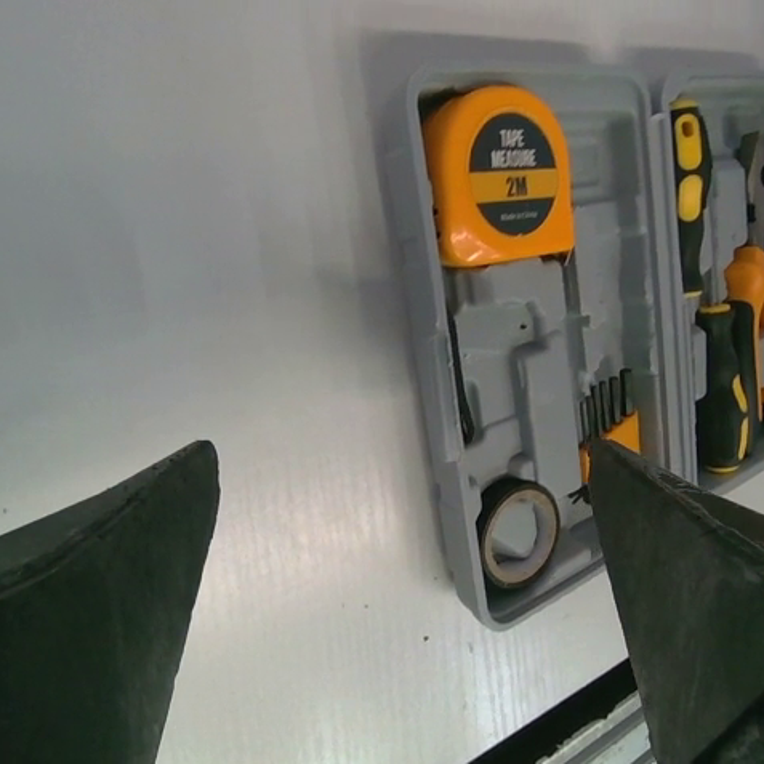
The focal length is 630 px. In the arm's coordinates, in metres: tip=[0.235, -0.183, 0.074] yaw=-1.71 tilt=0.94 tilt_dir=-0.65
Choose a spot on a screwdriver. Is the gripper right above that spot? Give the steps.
Screwdriver: pixel (692, 156)
Spot straight below the gripper: (292, 421)
Gap right in the picture ≈ 0.172 m
Gap up in the picture ≈ 0.102 m
Picture right, in the arm's axes = (cos(yaw), sin(yaw)) = (cos(-1.71), sin(-1.71)) = (-0.139, -0.990)
Picture up, in the arm's axes = (-sin(yaw), cos(yaw)) = (0.990, -0.139)
Move = gap right * picture right + gap up * picture up = 0.172 * (-0.139, -0.990) + 0.102 * (0.990, -0.139) = (0.077, -0.184) m
New position = tip + move = (0.235, -0.183) + (0.077, -0.184) = (0.312, -0.367) m
Distance to move = sqrt(0.077^2 + (-0.184)^2) = 0.199 m
Lined up (within 0.02 m)? 0.199 >= 0.02, so no
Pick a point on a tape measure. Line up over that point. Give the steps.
Tape measure: pixel (494, 140)
Spot straight below the gripper: (292, 421)
Gap right in the picture ≈ 0.061 m
Gap up in the picture ≈ 0.091 m
Picture right, in the arm's axes = (cos(yaw), sin(yaw)) = (cos(-1.71), sin(-1.71)) = (-0.139, -0.990)
Picture up, in the arm's axes = (-sin(yaw), cos(yaw)) = (0.990, -0.139)
Move = gap right * picture right + gap up * picture up = 0.061 * (-0.139, -0.990) + 0.091 * (0.990, -0.139) = (0.082, -0.073) m
New position = tip + move = (0.235, -0.183) + (0.082, -0.073) = (0.317, -0.256) m
Distance to move = sqrt(0.082^2 + (-0.073)^2) = 0.110 m
Lined up to begin with (within 0.02 m)? 0.110 >= 0.02, so no
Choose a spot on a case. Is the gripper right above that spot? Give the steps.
Case: pixel (546, 327)
Spot straight below the gripper: (292, 421)
Gap right in the picture ≈ 0.099 m
Gap up in the picture ≈ 0.030 m
Picture right, in the arm's axes = (cos(yaw), sin(yaw)) = (cos(-1.71), sin(-1.71)) = (-0.139, -0.990)
Picture up, in the arm's axes = (-sin(yaw), cos(yaw)) = (0.990, -0.139)
Move = gap right * picture right + gap up * picture up = 0.099 * (-0.139, -0.990) + 0.030 * (0.990, -0.139) = (0.016, -0.102) m
New position = tip + move = (0.235, -0.183) + (0.016, -0.102) = (0.251, -0.285) m
Distance to move = sqrt(0.016^2 + (-0.102)^2) = 0.103 m
Lined up (within 0.02 m)? 0.103 >= 0.02, so no
